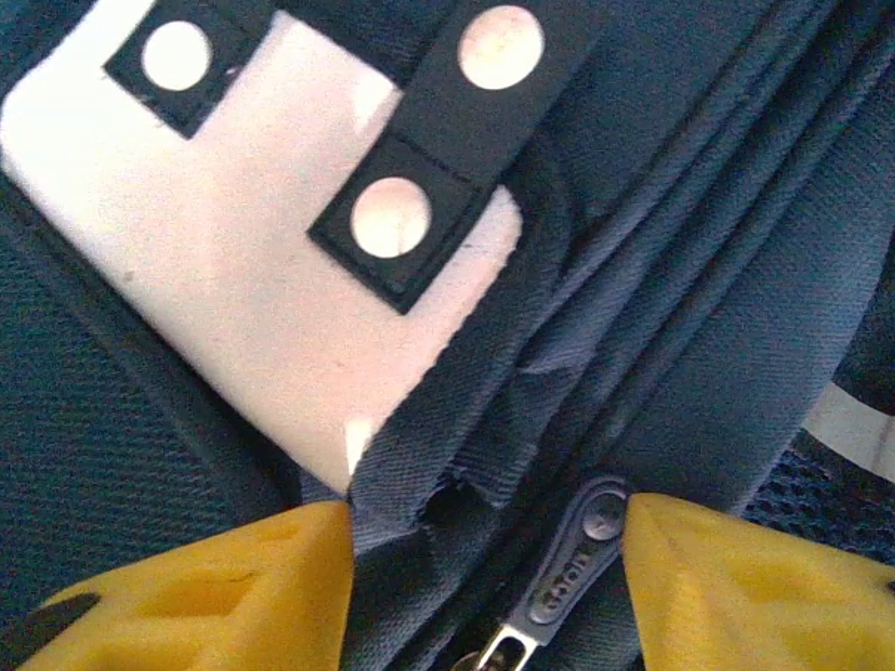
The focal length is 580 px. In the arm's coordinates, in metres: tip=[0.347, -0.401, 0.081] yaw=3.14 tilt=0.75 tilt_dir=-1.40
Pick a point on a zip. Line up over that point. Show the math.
Zip: at (587, 541)
Spot straight below the gripper: (489, 527)
Offset right in the picture ≈ 0.015 m
Offset up in the picture ≈ -0.002 m
Picture right, in the arm's axes = (cos(yaw), sin(yaw)) = (cos(3.14), sin(3.14)) = (-1.000, 0.002)
Picture up, in the arm's axes = (-sin(yaw), cos(yaw)) = (-0.002, -1.000)
Move = offset right · picture right + offset up · picture up = 0.015 · (-1.000, 0.002) + (-0.002) · (-0.002, -1.000) = (-0.015, 0.002) m
Goal = tip + move = (0.347, -0.401) + (-0.015, 0.002) = (0.332, -0.399) m
Distance to move = √((-0.015)² + 0.002²) = 0.015 m
Lined up before moving (within 0.02 m)? 0.015 < 0.02, so yes
